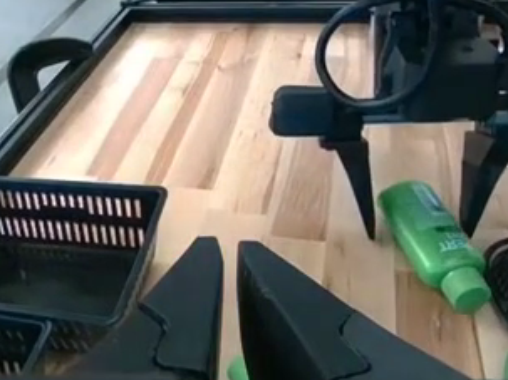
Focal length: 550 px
is the green bottle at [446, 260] narrow enough for a gripper opening of 60 millimeters?
Yes.
Compared to the green bottle, does the black basket at [29, 246] lie to the left or the right in this wrist-camera image?
Left.
